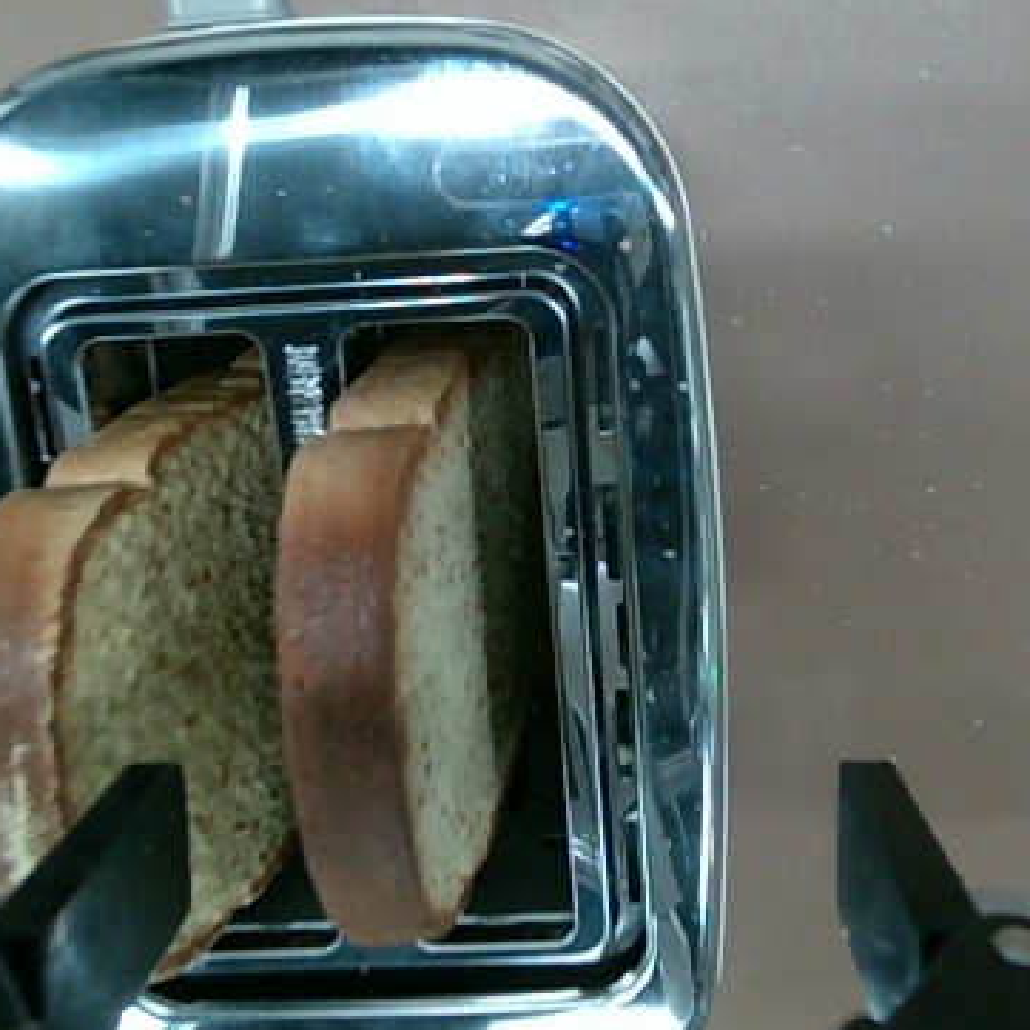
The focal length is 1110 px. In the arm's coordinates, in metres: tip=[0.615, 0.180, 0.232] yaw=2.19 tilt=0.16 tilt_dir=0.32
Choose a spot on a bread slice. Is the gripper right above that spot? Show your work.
Bread slice: pixel (411, 581)
Spot straight below the gripper: (550, 606)
Gap right in the image ≈ -0.020 m
Gap up in the image ≈ 0.020 m
Image right, in the arm's axes = (cos(yaw), sin(yaw)) = (cos(2.19), sin(2.19)) = (-0.580, 0.814)
Image up, in the arm's axes = (-sin(yaw), cos(yaw)) = (-0.814, -0.580)
Move = gap right · image right + gap up · image up = -0.020 · (-0.580, 0.814) + 0.020 · (-0.814, -0.580) = (-0.005, -0.028) m
Target = tip + move = (0.615, 0.180) + (-0.005, -0.028) = (0.610, 0.152) m
Distance to move = √((-0.005)² + (-0.028)²) = 0.028 m
Lined up (within 0.02 m)? 0.028 ≥ 0.02, so no
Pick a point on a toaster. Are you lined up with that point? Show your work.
Toaster: pixel (271, 183)
Spot straight below the gripper: (550, 606)
Gap right in the image ≈ -0.049 m
Gap up in the image ≈ 0.085 m
Image right, in the arm's axes = (cos(yaw), sin(yaw)) = (cos(2.19), sin(2.19)) = (-0.580, 0.814)
Image up, in the arm's axes = (-sin(yaw), cos(yaw)) = (-0.814, -0.580)
Move = gap right · image right + gap up · image up = -0.049 · (-0.580, 0.814) + 0.085 · (-0.814, -0.580) = (-0.041, -0.089) m
Target = tip + move = (0.615, 0.180) + (-0.041, -0.089) = (0.574, 0.091) m
Distance to move = √((-0.041)² + (-0.089)²) = 0.098 m
Lined up (within 0.02 m)? 0.098 ≥ 0.02, so no
